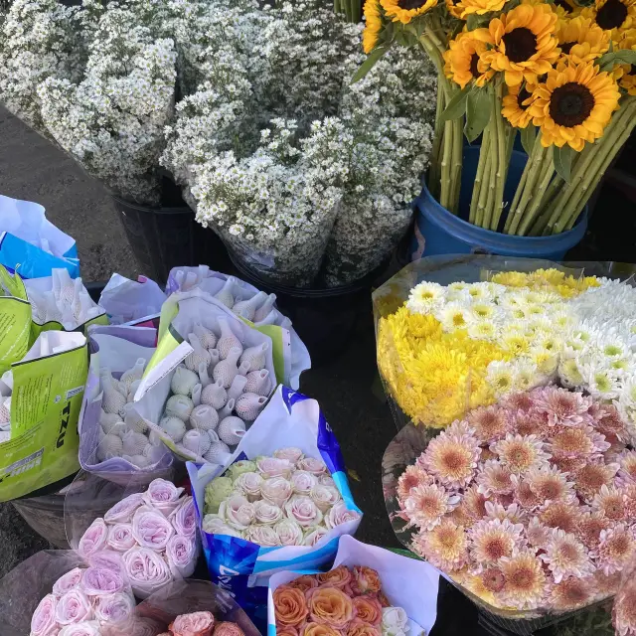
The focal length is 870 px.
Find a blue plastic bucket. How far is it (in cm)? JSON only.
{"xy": [475, 238], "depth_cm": 162.8}
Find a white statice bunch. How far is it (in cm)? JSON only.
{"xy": [117, 107], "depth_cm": 164.2}
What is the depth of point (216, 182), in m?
1.493
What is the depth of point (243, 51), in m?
1.771
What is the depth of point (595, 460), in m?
1.193
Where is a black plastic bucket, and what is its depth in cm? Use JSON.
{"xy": [318, 310], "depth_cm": 181.4}
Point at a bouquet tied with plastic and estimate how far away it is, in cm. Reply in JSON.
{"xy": [273, 500], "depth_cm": 130.7}
